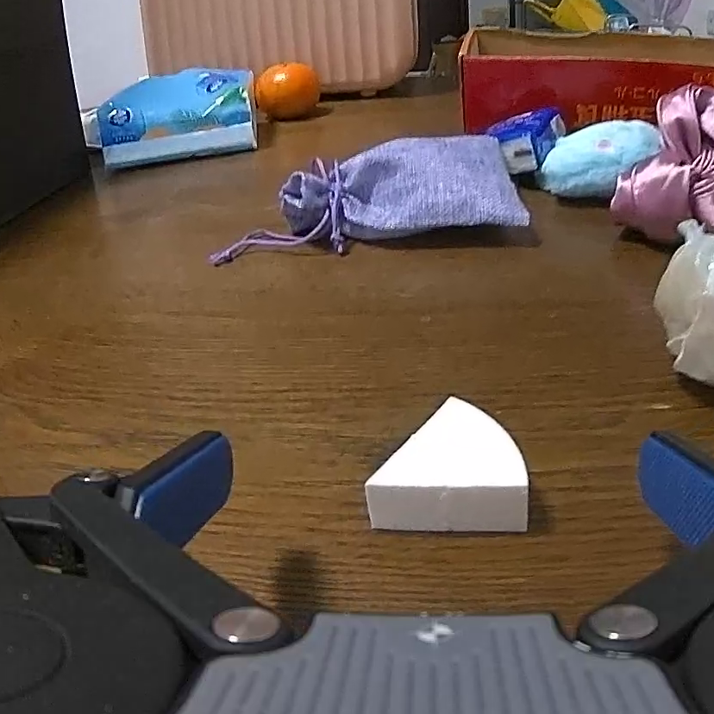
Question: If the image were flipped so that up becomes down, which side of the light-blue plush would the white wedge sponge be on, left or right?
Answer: left

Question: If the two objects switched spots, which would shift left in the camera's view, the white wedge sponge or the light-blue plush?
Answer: the light-blue plush

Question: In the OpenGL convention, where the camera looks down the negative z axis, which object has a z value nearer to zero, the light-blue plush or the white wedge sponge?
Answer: the white wedge sponge

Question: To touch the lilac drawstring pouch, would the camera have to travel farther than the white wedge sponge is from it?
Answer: yes

